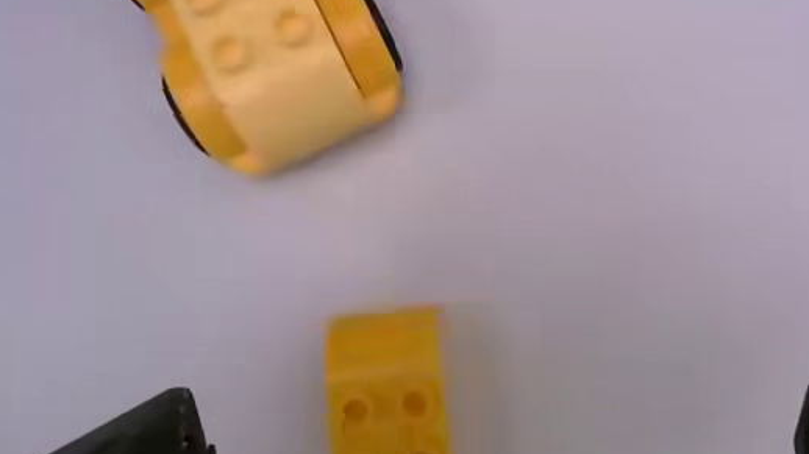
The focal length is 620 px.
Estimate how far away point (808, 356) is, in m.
0.196
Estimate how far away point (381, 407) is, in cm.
16.0
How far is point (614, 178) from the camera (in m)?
0.195
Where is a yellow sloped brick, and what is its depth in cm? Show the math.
Location: (389, 423)
Edge pixels: (328, 426), (447, 415)
Apparent size = √((447 − 328)² + (426 − 415)²) = 120 px
Physical size ≈ 3.1 cm
Distance = focal length × physical size ÷ apparent size = 620 × 3.1 ÷ 120 = 16.0 cm
